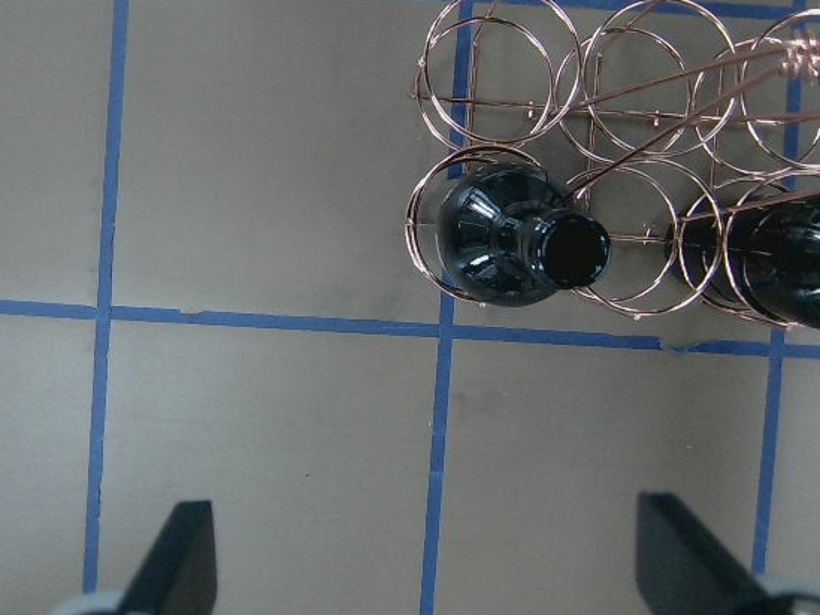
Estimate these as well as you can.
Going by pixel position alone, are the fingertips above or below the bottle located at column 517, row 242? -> below
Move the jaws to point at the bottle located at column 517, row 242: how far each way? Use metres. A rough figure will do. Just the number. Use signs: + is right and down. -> [0.05, -0.05]
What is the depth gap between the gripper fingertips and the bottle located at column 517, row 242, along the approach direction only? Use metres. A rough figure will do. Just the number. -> 0.12
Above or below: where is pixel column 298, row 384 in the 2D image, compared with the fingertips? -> above
